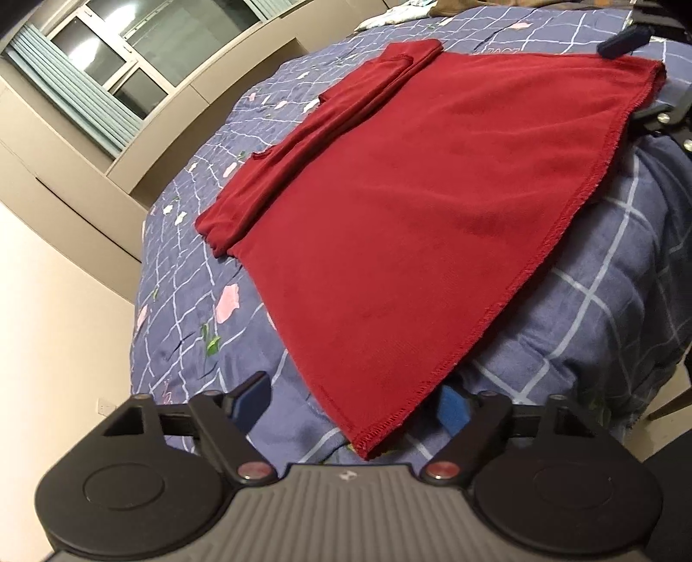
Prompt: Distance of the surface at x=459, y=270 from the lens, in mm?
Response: 164mm.

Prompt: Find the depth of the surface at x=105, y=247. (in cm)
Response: 148.7cm.

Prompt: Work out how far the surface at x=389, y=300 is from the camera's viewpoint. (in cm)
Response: 18.0cm.

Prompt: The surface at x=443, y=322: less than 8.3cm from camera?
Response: No.

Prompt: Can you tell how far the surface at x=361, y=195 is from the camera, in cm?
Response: 24.4cm.

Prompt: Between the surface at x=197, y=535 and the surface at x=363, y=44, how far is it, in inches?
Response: 39.3in.

